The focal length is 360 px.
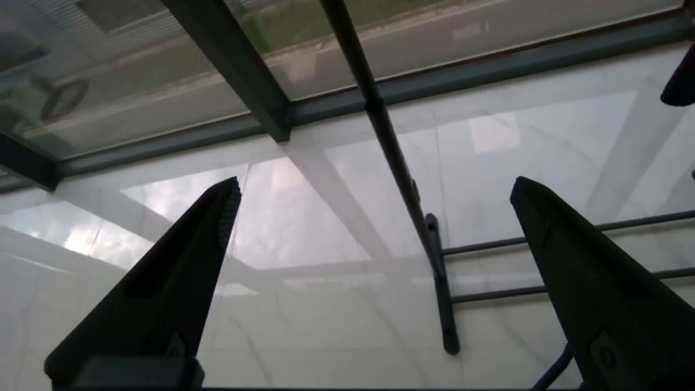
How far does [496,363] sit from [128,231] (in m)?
1.41

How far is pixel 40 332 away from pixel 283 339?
101.6 cm

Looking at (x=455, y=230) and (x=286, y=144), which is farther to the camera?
(x=286, y=144)

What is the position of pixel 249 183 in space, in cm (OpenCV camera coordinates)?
(-36.0, -5.7, 137.2)

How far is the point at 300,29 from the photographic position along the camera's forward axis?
3.669ft

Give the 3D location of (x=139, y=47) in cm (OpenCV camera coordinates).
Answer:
(-67.2, -50.0, 116.5)

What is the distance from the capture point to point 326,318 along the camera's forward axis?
1.07 metres

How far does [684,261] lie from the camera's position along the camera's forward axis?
2.798 ft

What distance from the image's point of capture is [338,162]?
1.30m

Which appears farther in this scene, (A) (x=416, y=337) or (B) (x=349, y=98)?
(B) (x=349, y=98)

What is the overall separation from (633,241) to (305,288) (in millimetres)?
918

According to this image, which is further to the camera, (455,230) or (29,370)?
(29,370)

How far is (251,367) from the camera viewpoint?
107.3cm

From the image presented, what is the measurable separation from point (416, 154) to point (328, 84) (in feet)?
1.39

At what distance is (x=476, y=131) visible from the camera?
1173 mm

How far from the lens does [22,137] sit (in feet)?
5.16

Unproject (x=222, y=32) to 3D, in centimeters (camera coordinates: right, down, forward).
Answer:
(-35.3, -48.8, 103.5)

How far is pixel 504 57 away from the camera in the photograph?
1182mm

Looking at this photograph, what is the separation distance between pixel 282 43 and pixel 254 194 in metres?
0.55

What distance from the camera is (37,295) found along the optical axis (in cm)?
144.6

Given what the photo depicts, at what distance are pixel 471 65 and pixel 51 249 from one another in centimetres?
188.8
